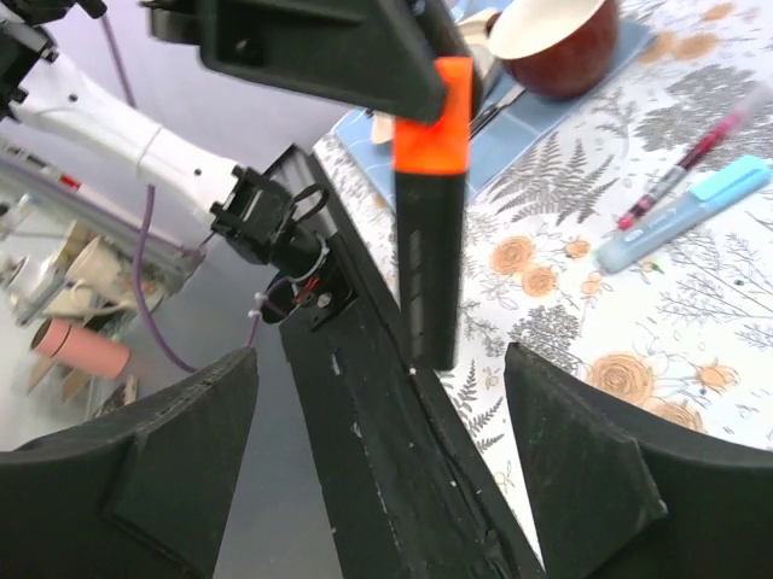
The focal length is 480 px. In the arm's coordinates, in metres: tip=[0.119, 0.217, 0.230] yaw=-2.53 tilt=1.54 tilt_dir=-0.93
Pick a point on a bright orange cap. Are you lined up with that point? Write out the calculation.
Bright orange cap: at (425, 150)
Where the gripper would land, going straight down: (597, 501)
Error right in the image: about 0.034 m, after correcting for the viewing angle (in raw pixels, the point is left of the landing spot)
Error up in the image: about 0.049 m
Image right, in the arm's axes = (cos(yaw), sin(yaw)) = (cos(-2.53), sin(-2.53)) = (-0.819, -0.574)
Image up, in the arm's axes = (-sin(yaw), cos(yaw)) = (0.574, -0.819)
Move = error right * image right + error up * image up = 0.034 * (-0.819, -0.574) + 0.049 * (0.574, -0.819) = (0.000, -0.060) m
Goal = tip + move = (0.119, 0.217) + (0.000, -0.060) = (0.119, 0.157) m
Distance to move = sqrt(0.000^2 + (-0.060)^2) = 0.060 m
Lined up (within 0.02 m)? 0.060 >= 0.02, so no
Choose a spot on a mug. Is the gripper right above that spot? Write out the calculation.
Mug: at (553, 45)
Where the gripper would land, going straight down: (597, 501)
Error right in the image: about 0.079 m, after correcting for the viewing angle (in raw pixels, the point is left of the landing spot)
Error up in the image: about 0.333 m
Image right, in the arm's axes = (cos(yaw), sin(yaw)) = (cos(-2.53), sin(-2.53)) = (-0.819, -0.574)
Image up, in the arm's axes = (-sin(yaw), cos(yaw)) = (0.574, -0.819)
Move = error right * image right + error up * image up = 0.079 * (-0.819, -0.574) + 0.333 * (0.574, -0.819) = (0.126, -0.318) m
Goal = tip + move = (0.119, 0.217) + (0.126, -0.318) = (0.245, -0.101) m
Distance to move = sqrt(0.126^2 + (-0.318)^2) = 0.342 m
Lined up (within 0.02 m)? 0.342 >= 0.02, so no
